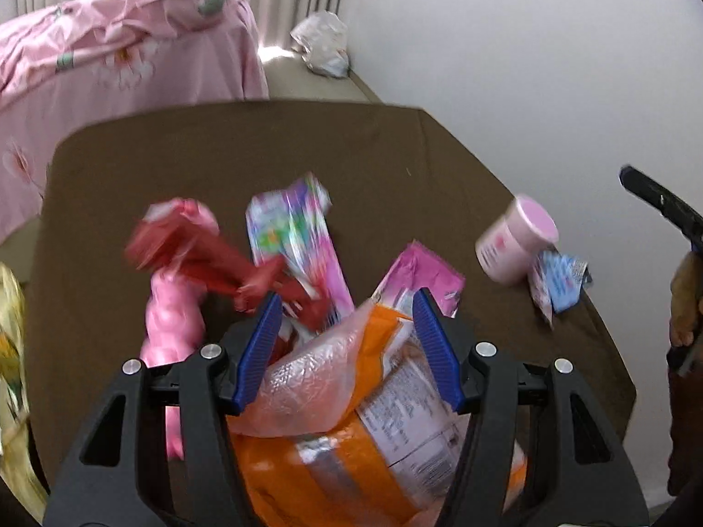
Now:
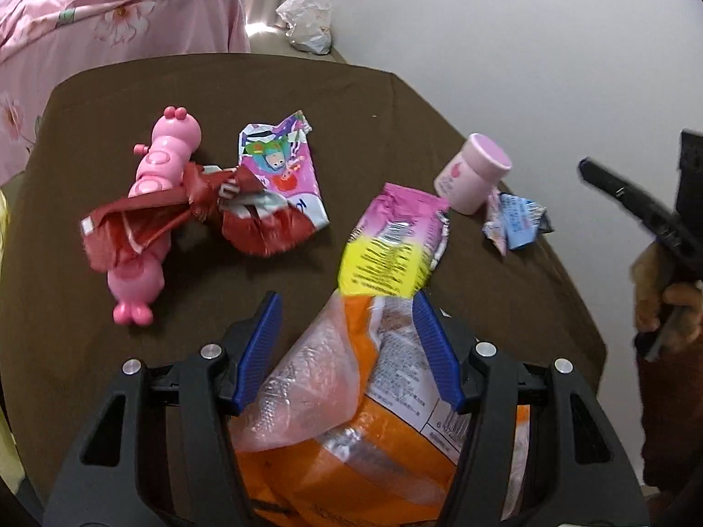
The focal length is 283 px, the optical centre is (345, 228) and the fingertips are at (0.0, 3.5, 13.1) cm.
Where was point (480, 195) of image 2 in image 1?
[524, 266]
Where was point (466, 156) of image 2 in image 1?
[511, 225]
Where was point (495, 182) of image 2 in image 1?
[538, 250]
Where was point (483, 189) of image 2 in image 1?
[527, 260]
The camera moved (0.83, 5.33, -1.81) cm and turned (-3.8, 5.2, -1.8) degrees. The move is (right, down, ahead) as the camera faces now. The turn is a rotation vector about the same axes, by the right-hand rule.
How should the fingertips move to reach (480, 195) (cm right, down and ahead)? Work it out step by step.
In image 1: (524, 266)
Lens distortion: too large to triangulate
Estimated depth ≈ 24.5 cm
Right of the camera ≈ 12.8 cm
Down from the camera ≈ -3.1 cm
Offset = (right, down, depth) − fingertips = (12.8, -3.1, 24.5) − (0.0, 3.5, 13.1) = (12.8, -6.6, 11.4) cm
Is that point where the fingertips would close? no
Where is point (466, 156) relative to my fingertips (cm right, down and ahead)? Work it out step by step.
In image 1: (511, 225)
Lens distortion: too large to triangulate
Estimated depth ≈ 23.3 cm
Right of the camera ≈ 10.9 cm
Down from the camera ≈ -6.5 cm
Offset = (right, down, depth) − fingertips = (10.9, -6.5, 23.3) − (0.0, 3.5, 13.1) = (10.9, -10.0, 10.2) cm
Is that point where the fingertips would close? no
